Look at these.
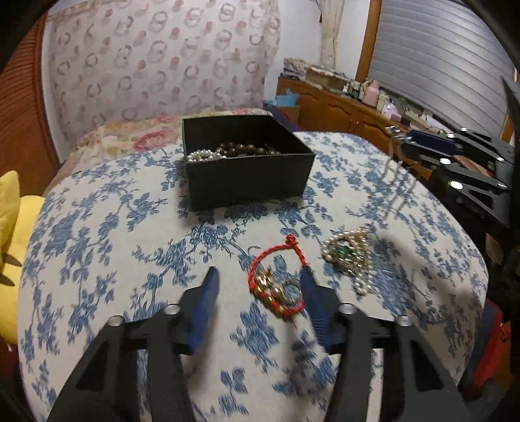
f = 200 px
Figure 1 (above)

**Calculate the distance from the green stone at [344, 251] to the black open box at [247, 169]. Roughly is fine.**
~5 inches.

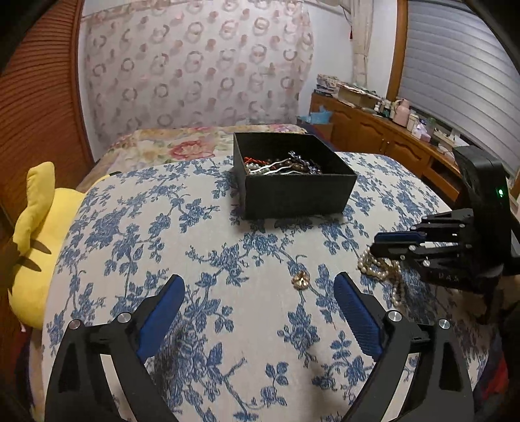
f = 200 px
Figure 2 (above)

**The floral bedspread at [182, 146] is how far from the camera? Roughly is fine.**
~40 inches.

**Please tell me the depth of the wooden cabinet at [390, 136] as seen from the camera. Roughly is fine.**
~46 inches.

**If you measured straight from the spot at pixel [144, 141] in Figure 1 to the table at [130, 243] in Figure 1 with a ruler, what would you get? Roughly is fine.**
~39 inches.

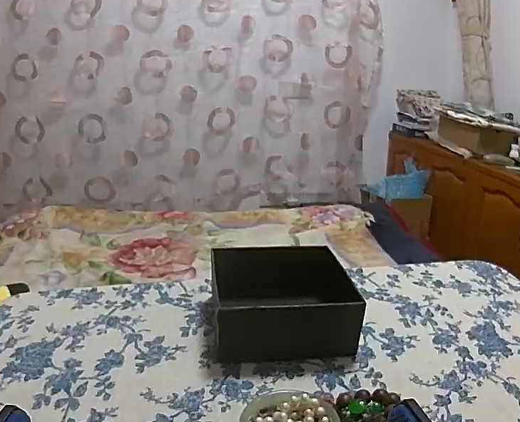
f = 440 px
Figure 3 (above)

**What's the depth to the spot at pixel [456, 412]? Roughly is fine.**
~12 inches.

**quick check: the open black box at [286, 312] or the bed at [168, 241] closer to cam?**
The open black box.

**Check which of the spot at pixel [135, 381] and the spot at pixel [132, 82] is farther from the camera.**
The spot at pixel [132, 82].

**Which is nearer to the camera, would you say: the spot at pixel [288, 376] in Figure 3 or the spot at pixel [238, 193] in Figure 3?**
The spot at pixel [288, 376] in Figure 3.

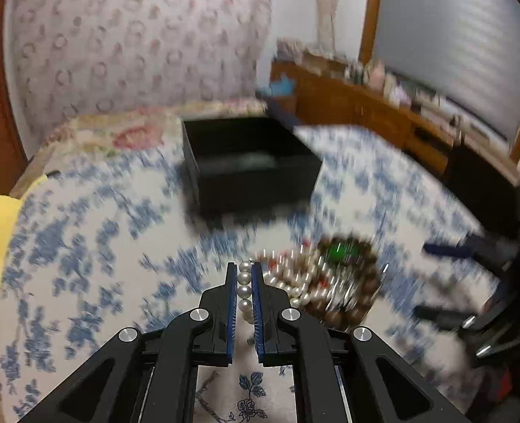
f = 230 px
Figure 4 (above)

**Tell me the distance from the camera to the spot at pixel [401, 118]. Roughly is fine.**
~44 inches.

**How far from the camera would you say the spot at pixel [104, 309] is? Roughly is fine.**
~5 inches.

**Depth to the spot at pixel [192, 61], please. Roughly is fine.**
~64 inches.

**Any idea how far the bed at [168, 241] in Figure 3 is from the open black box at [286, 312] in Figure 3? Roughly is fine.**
~41 inches.

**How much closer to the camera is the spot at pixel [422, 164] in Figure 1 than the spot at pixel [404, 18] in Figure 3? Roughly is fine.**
84 inches.

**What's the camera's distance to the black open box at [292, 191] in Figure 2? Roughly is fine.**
~8 inches.

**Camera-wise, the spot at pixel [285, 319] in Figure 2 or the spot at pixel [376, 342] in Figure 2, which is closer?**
The spot at pixel [376, 342] in Figure 2.

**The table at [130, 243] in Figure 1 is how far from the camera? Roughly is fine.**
~6 inches.

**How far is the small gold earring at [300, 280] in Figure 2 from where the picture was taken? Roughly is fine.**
~7 inches.

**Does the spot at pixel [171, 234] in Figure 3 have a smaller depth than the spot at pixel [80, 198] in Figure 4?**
No.

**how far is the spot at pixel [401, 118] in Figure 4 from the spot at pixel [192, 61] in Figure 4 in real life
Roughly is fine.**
~66 inches.

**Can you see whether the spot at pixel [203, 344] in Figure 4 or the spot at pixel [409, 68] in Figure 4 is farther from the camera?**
The spot at pixel [409, 68] in Figure 4.

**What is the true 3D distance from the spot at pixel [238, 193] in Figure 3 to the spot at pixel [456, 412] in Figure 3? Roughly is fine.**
~82 inches.

